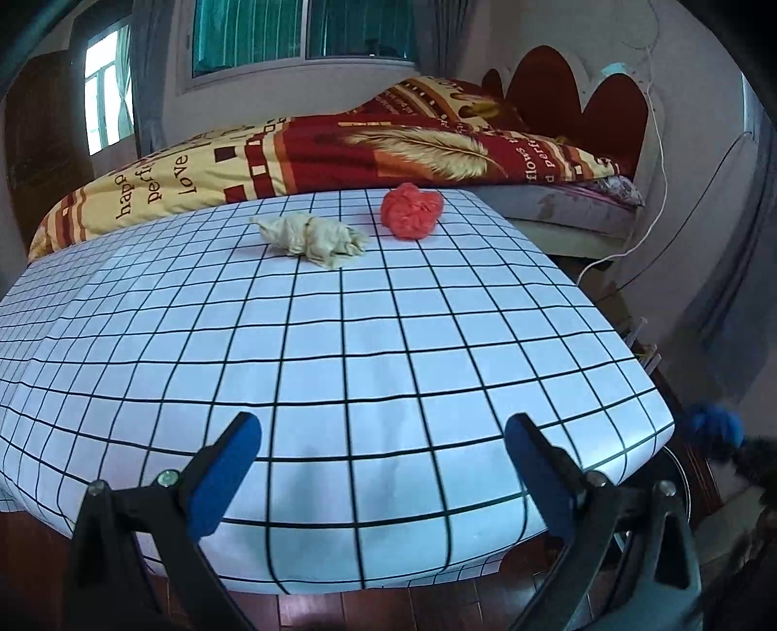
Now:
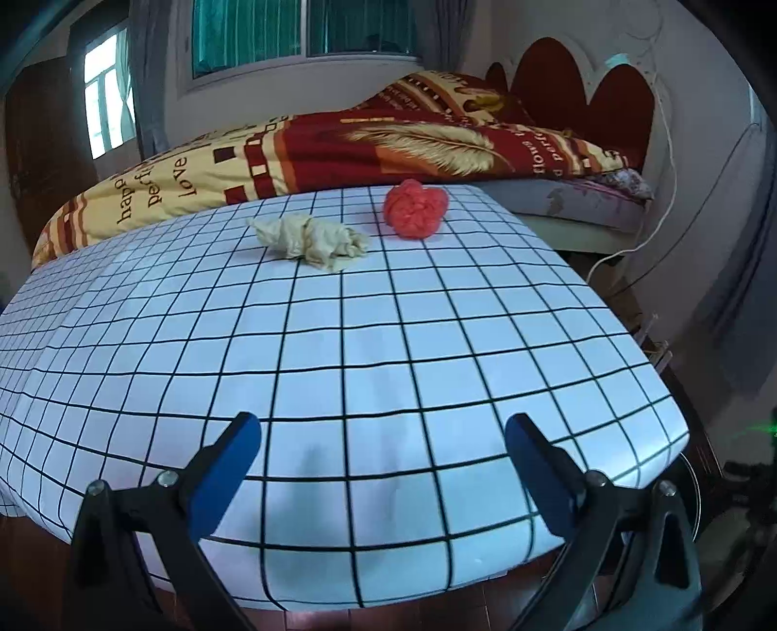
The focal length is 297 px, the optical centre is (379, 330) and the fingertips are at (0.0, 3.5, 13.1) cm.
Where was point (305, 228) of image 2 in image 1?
[307, 226]
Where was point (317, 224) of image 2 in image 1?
[319, 223]
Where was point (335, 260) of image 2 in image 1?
[335, 258]
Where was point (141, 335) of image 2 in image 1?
[144, 326]
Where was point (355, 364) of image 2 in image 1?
[356, 353]
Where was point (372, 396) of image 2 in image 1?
[372, 382]
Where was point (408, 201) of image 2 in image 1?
[405, 203]
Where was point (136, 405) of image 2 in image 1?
[139, 392]
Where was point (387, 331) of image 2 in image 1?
[385, 324]
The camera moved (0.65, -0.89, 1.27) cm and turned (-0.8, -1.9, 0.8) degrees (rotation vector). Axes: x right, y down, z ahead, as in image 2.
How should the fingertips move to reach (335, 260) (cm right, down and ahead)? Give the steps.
Same point in image 1: (335, 258)
Lens distortion: small
Without the rotation = (335, 258) rotated by (0.8, 1.9, -0.8) degrees = (344, 254)
Parallax in x = 344 - 335 = 9 px, too small to triangulate
Depth ~ 28.8 cm
Right of the camera ~ -4.4 cm
Down from the camera ~ -7.0 cm
Offset = (right, down, depth) - fingertips = (-4.4, -7.0, 28.8) - (0.0, 3.5, 13.1) = (-4.4, -10.5, 15.7) cm
Between the fingers? no
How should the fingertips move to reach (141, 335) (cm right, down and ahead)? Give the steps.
Same point in image 1: (144, 326)
Lens distortion: too large to triangulate
Depth ~ 21.9 cm
Right of the camera ~ -23.1 cm
Down from the camera ~ 0.4 cm
Offset = (right, down, depth) - fingertips = (-23.1, 0.4, 21.9) - (0.0, 3.5, 13.1) = (-23.1, -3.1, 8.8) cm
Between the fingers? no
